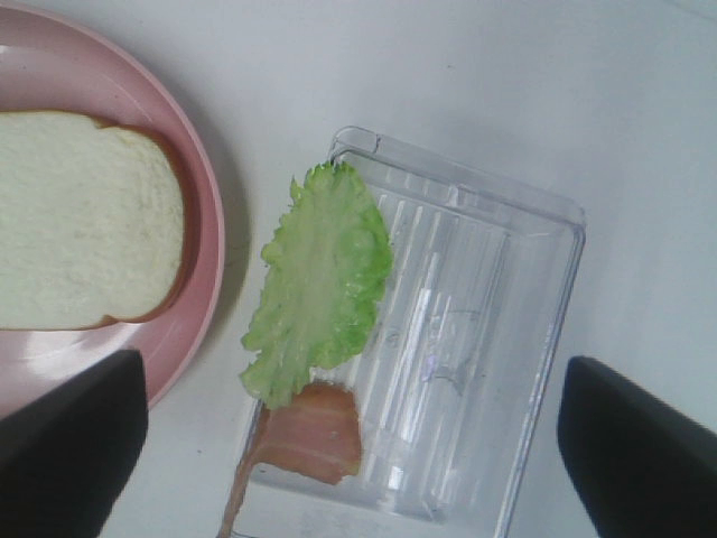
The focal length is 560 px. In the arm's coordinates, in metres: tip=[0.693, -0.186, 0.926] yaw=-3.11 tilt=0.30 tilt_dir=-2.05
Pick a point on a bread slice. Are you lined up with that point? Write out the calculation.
Bread slice: at (93, 202)
Where the gripper would land: (308, 289)
Gap right in the image ≈ -0.095 m
Gap up in the image ≈ 0.036 m
Image right, in the arm's axes = (cos(yaw), sin(yaw)) = (cos(-3.11), sin(-3.11)) = (-1.000, -0.032)
Image up, in the arm's axes = (-sin(yaw), cos(yaw)) = (0.032, -1.000)
Move = gap right × image right + gap up × image up = -0.095 × (-1.000, -0.032) + 0.036 × (0.032, -1.000) = (0.096, -0.033) m
Target = tip + move = (0.693, -0.186) + (0.096, -0.033) = (0.789, -0.219) m
Distance to move = √(0.096² + (-0.033)²) = 0.102 m
Lined up (within 0.02 m)? 0.102 ≥ 0.02, so no
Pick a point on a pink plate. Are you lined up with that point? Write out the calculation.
Pink plate: at (56, 64)
Where the gripper would land: (308, 289)
Gap right in the image ≈ -0.115 m
Gap up in the image ≈ 0.101 m
Image right, in the arm's axes = (cos(yaw), sin(yaw)) = (cos(-3.11), sin(-3.11)) = (-1.000, -0.032)
Image up, in the arm's axes = (-sin(yaw), cos(yaw)) = (0.032, -1.000)
Move = gap right × image right + gap up × image up = -0.115 × (-1.000, -0.032) + 0.101 × (0.032, -1.000) = (0.118, -0.097) m
Target = tip + move = (0.693, -0.186) + (0.118, -0.097) = (0.811, -0.283) m
Distance to move = √(0.118² + (-0.097)²) = 0.153 m
Lined up (within 0.02 m)? 0.153 ≥ 0.02, so no
